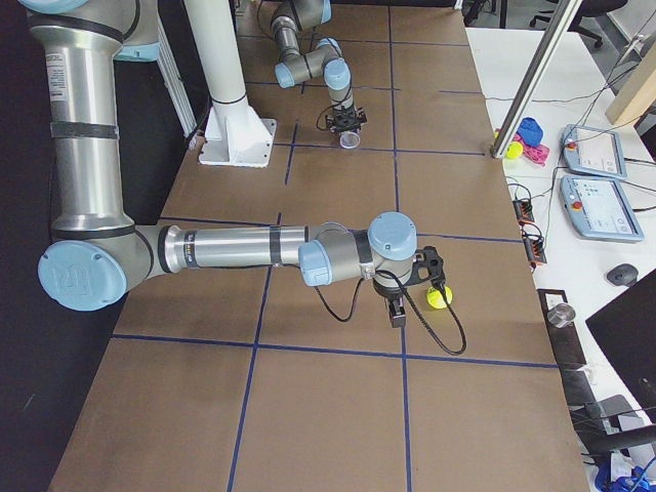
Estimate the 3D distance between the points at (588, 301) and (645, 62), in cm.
108.3
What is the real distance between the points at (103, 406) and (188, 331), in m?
0.256
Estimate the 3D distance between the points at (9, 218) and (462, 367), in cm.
108.6
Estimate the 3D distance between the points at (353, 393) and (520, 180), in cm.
108.5
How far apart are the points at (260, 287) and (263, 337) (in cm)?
15.6
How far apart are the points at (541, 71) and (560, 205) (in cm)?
53.8
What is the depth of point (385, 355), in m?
1.007
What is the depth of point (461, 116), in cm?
158.4
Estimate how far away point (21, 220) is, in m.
0.793
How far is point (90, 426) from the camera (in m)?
0.910
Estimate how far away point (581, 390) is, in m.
1.027
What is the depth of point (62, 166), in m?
0.561
